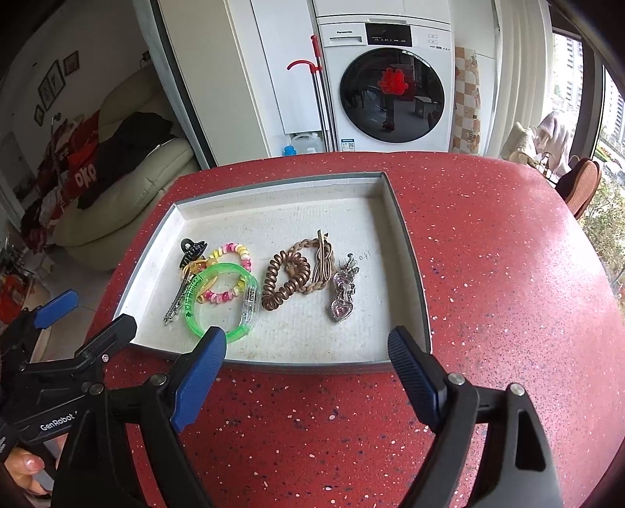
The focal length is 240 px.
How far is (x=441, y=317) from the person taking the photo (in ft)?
0.572

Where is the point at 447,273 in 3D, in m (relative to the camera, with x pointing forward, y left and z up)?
(0.198, -0.132, -0.006)

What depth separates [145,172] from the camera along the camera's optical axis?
702 mm

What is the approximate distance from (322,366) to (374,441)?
7.1 centimetres

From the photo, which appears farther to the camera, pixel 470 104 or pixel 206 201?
pixel 470 104

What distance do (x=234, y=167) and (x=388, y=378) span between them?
1.356 ft

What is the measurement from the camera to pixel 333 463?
12.4 cm

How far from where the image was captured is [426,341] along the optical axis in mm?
134

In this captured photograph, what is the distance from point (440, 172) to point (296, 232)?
235 mm

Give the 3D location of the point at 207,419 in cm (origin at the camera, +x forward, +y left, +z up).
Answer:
(15.5, 8.0, -12.4)

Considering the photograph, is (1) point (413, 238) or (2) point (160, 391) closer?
(2) point (160, 391)

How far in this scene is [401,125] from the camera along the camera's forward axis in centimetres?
93.6

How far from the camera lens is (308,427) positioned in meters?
0.144

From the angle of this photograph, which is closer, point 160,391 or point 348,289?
point 160,391

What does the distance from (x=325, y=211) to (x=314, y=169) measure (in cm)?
11.5

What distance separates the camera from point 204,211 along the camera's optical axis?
308mm

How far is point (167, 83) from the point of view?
2.084 feet
